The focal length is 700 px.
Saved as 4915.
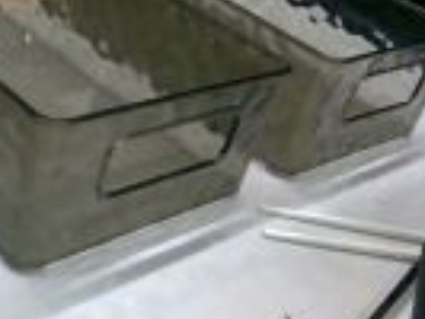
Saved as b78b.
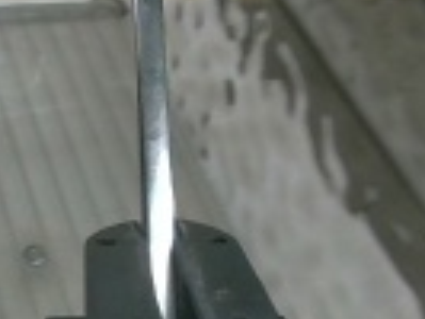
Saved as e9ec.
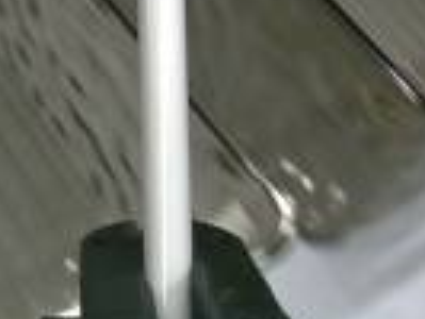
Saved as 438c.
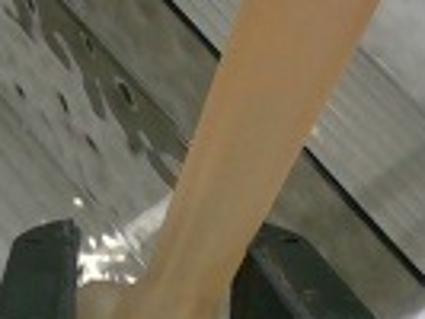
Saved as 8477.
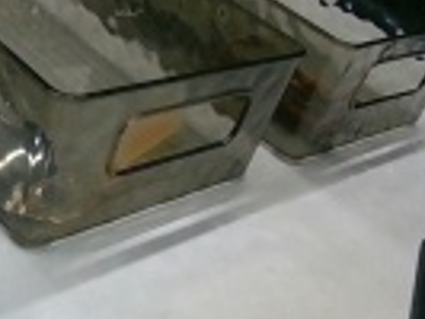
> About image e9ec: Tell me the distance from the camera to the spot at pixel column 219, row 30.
237 mm.
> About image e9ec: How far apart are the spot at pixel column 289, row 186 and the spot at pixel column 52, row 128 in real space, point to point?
82 mm.
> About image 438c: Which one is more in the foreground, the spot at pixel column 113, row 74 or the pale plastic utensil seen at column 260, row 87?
The pale plastic utensil seen at column 260, row 87.
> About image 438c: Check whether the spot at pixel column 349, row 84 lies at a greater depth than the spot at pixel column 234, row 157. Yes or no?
Yes.
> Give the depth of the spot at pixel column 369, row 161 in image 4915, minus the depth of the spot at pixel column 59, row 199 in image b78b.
232 mm.
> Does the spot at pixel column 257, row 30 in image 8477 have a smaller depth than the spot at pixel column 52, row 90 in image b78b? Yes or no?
No.
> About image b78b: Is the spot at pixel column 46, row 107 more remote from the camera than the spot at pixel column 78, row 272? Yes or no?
Yes.
